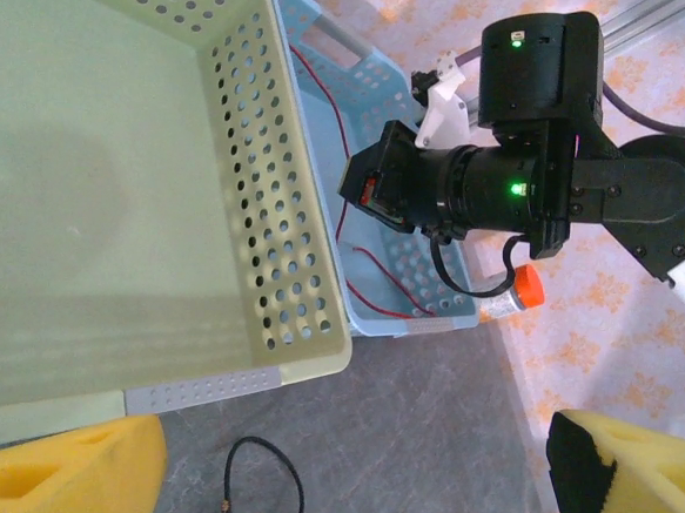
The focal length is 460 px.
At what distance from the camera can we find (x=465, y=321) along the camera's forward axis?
41.4cm

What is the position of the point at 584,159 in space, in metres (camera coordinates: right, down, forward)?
(0.136, -0.055, 0.256)

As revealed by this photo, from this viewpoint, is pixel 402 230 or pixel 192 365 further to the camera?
pixel 402 230

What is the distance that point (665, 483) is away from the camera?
0.062m

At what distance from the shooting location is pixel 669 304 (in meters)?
0.592

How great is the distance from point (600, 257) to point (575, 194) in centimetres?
46.1

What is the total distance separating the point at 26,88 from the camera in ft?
0.859

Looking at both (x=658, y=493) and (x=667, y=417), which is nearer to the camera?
(x=658, y=493)

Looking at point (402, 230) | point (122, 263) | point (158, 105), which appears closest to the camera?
point (122, 263)

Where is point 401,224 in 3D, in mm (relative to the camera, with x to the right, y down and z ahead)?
(46, -25, 362)

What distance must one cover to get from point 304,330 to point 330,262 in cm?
4.8

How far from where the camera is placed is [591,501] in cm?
7.6

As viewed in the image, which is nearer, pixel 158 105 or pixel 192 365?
pixel 192 365

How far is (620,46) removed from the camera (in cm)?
64.1

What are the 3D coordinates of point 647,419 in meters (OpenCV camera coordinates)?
(0.406, 0.217, 0.598)

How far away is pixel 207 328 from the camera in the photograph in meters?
0.300

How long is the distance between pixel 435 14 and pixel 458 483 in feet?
1.760

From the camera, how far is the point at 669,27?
2.026 ft

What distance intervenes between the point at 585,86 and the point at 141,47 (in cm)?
29.8

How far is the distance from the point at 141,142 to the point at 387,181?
6.67 inches

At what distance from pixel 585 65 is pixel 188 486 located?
0.322 m

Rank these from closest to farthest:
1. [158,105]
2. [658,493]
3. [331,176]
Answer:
[658,493]
[158,105]
[331,176]

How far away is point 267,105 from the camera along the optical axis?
0.334 meters
